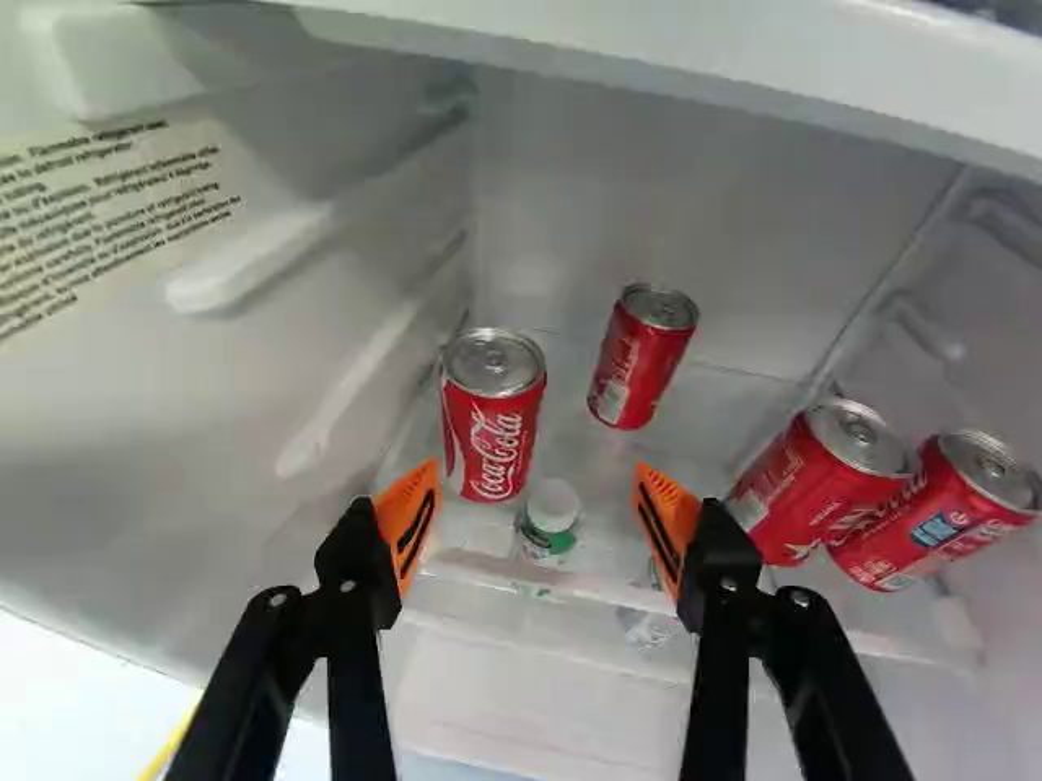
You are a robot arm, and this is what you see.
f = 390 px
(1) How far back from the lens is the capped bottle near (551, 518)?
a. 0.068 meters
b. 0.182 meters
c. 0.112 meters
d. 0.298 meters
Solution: d.
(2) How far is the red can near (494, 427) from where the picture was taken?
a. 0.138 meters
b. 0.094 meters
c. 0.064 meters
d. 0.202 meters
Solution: d.
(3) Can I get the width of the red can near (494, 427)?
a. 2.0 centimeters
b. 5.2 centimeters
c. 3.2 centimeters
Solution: b.
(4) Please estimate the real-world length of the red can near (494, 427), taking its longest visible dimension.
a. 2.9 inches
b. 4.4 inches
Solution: b.
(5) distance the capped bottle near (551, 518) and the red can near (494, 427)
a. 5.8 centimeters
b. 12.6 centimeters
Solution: b.
